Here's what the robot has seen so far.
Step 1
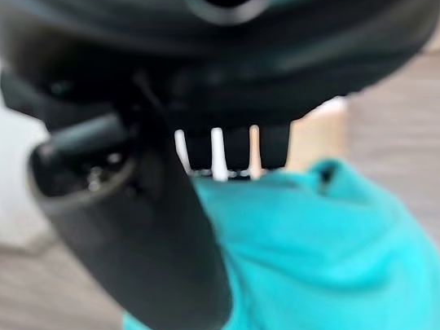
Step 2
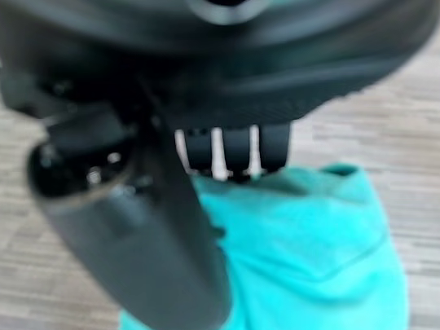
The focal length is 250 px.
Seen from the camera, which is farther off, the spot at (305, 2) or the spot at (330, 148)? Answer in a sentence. My answer is the spot at (330, 148).
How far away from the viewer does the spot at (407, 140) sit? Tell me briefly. 87.8 cm or so.
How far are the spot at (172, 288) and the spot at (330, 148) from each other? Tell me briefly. Estimated: 91.8 cm.
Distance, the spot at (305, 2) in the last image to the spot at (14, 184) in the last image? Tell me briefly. About 110.7 cm.
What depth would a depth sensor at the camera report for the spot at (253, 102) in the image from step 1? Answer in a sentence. I'd estimate 6.2 cm.
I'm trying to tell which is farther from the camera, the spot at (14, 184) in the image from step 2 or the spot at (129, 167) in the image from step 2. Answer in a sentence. The spot at (14, 184) in the image from step 2 is further away.
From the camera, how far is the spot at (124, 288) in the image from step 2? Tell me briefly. Roughly 6.7 cm.
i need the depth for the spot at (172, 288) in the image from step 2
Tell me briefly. Roughly 7.2 cm.
